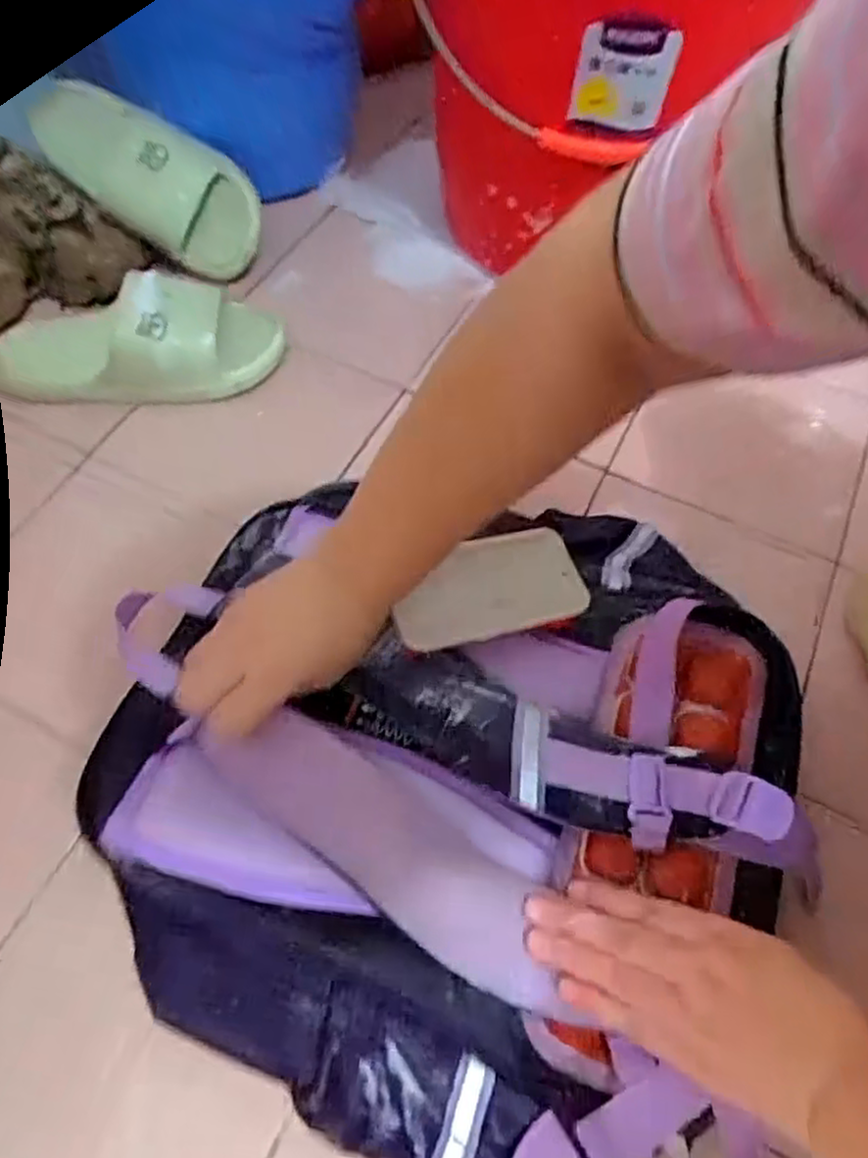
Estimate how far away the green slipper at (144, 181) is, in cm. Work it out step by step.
Edges: (39, 95), (258, 253)
Physical span across the line of sight ≈ 26.2 cm
Span in pixels = √((258 - 39)² + (253 - 95)²) = 270 px
Focal length ≈ 710 px
Depth = focal length × physical span / span in pixels = 710 × 26.2 / 270 = 68.9 cm
